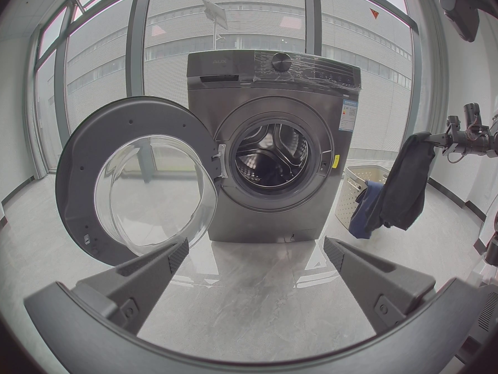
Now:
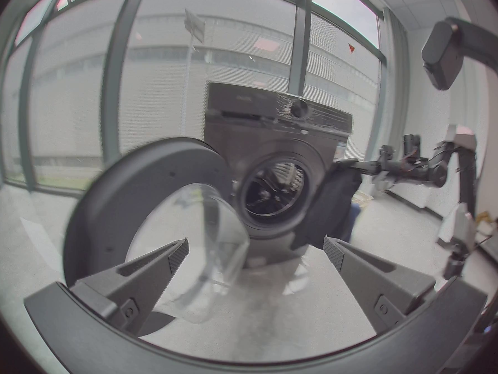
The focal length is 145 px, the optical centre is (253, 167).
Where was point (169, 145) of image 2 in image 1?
[129, 98]
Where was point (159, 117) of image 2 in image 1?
[180, 101]
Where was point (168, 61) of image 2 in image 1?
[183, 51]
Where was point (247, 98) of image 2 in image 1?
[223, 61]
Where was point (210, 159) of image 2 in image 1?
[173, 112]
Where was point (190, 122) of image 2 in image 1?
hidden
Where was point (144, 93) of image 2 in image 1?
[165, 82]
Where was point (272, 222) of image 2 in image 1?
[270, 194]
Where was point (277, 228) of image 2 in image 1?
[275, 200]
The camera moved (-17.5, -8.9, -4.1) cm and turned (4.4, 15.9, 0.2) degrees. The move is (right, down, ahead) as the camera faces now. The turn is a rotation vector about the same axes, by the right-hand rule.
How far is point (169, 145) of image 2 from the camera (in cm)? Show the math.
Match in image 1: (129, 98)
Lens distortion: too large to triangulate
Depth ≈ 18.9 cm
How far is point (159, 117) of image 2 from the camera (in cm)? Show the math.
Match in image 1: (180, 101)
Lens distortion: too large to triangulate
Depth ≈ 93.4 cm
